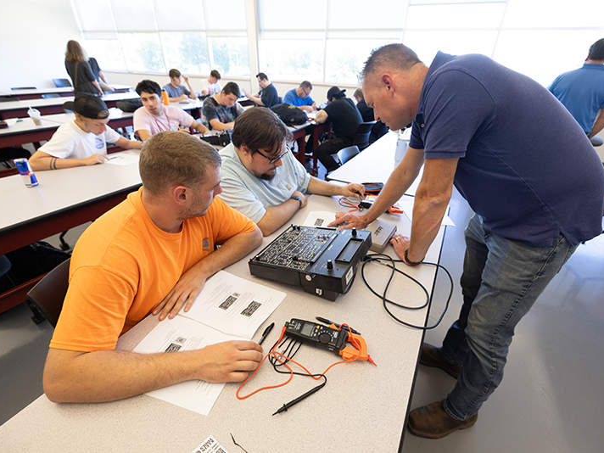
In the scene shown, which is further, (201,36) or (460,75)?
(201,36)

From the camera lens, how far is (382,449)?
1.91 ft

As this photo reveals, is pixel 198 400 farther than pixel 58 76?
No

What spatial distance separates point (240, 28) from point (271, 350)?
8435 millimetres

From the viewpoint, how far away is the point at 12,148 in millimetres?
3621

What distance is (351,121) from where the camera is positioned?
3660 millimetres

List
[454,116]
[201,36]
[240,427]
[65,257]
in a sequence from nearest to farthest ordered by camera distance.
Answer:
[240,427] < [454,116] < [65,257] < [201,36]

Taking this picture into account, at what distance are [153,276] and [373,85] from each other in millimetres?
1016

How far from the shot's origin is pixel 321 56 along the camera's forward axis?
6.68m

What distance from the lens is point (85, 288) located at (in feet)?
2.38

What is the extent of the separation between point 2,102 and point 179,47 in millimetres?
4747

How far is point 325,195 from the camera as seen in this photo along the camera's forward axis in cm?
180

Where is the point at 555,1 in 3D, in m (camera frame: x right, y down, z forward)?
(4.32, -3.83, 4.53)

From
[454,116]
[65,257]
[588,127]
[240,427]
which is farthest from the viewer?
[588,127]

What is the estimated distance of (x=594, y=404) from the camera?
1379 mm

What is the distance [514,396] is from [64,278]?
6.89 feet

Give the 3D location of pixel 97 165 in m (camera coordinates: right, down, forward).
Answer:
(-1.66, -0.50, 2.35)

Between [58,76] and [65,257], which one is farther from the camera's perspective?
[58,76]

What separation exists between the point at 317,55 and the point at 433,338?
6990mm

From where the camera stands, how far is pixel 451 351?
147cm

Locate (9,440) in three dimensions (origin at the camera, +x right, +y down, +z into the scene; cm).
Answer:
(-64, 47, 64)

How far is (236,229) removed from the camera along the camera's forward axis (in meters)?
1.23

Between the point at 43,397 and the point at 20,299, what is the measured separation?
152 cm
